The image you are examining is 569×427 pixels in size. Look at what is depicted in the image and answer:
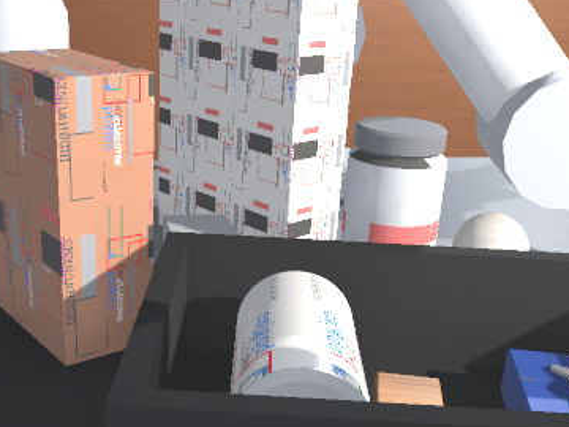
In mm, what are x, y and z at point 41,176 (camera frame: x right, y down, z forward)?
(-136, -21, 458)

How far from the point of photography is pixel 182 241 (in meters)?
0.478

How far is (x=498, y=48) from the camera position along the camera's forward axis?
695 mm

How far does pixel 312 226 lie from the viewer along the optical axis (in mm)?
640

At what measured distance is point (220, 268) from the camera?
48.6cm

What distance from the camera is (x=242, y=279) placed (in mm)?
488

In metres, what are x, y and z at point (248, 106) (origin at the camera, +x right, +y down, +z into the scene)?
(-0.027, -0.079, 0.625)

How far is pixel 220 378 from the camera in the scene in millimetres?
470

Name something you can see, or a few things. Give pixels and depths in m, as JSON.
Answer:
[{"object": "box", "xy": [255, 92], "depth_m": 0.618}]

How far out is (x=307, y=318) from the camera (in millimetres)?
401

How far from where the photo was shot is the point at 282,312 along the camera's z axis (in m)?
0.410

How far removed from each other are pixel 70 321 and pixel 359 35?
431 millimetres
